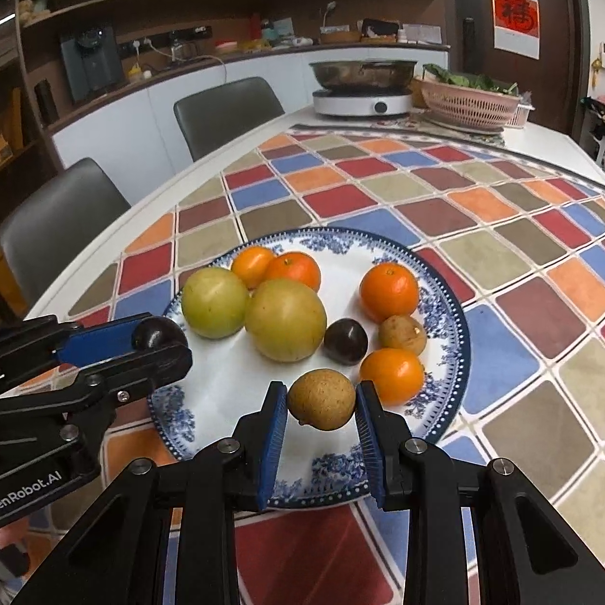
Q1. Splitting the image down the middle, would the left piece hold more or less of the brown fruit at pixel 400,331 than the right piece?
A1. Less.

Q2. From the point of view of a person staring straight into this camera, is the blue-patterned plate at pixel 194,412 toward their right or left?
A2. Right.

